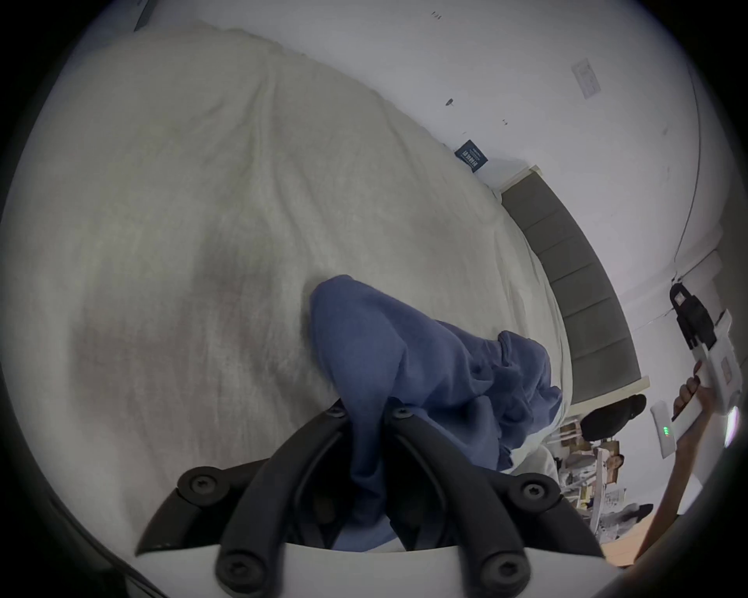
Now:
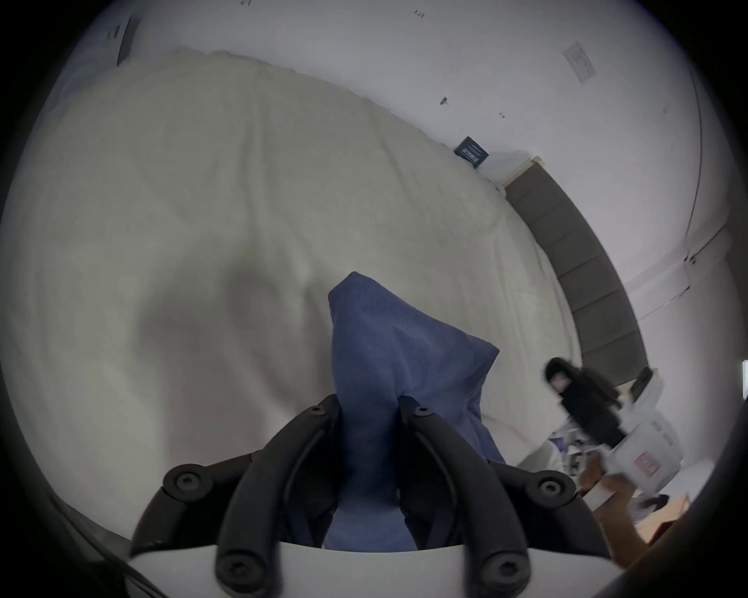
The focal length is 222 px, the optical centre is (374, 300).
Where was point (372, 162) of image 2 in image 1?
[377, 134]
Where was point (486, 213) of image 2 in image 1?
[484, 209]
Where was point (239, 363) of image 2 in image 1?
[193, 286]
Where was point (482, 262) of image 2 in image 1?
[482, 250]
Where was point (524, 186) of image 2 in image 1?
[520, 194]
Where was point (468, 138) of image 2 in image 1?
[469, 141]
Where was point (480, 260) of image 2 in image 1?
[481, 247]
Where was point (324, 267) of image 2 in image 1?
[320, 204]
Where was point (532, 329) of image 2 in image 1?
[528, 326]
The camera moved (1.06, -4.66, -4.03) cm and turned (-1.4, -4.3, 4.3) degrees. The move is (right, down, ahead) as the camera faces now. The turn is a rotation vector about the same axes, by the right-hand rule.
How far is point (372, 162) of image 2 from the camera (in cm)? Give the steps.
In image 1: (377, 134)
Lens distortion: too large to triangulate
Estimated depth ≈ 34.1 cm
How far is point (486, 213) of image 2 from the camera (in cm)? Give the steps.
In image 1: (484, 209)
Lens distortion: too large to triangulate
Estimated depth ≈ 57.2 cm
